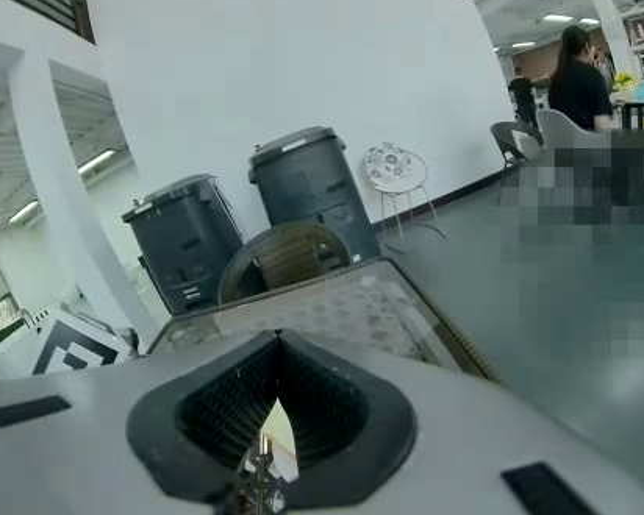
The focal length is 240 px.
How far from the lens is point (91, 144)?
219.5cm

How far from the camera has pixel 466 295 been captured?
1275 millimetres

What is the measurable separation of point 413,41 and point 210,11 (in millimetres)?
1879

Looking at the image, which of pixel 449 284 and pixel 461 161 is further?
pixel 461 161

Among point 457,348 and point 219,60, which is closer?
point 457,348

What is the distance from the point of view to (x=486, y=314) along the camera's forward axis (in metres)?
1.133

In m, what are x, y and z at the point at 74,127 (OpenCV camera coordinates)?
(-3.069, -1.531, 1.657)

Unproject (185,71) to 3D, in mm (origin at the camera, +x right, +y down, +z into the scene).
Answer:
(-1105, -1548, 1367)

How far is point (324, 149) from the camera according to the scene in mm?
1188

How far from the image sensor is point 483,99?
76.04 inches

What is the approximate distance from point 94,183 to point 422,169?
17.409ft

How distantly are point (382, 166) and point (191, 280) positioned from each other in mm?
1701

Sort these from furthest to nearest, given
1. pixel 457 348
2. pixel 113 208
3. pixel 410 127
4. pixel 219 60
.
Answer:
1. pixel 113 208
2. pixel 410 127
3. pixel 219 60
4. pixel 457 348

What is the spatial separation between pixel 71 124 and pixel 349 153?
10.867ft

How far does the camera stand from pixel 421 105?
1855 mm

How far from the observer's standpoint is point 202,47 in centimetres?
131.5

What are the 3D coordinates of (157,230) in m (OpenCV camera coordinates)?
(-0.918, -0.127, 1.117)

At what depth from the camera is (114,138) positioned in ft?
8.028

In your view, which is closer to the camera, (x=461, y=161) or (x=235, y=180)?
(x=235, y=180)

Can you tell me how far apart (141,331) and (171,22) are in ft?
8.355

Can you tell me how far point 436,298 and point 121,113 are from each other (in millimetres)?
2855

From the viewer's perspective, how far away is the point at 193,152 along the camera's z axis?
1658 millimetres

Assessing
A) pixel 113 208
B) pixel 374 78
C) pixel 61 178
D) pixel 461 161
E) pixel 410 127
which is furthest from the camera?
pixel 113 208
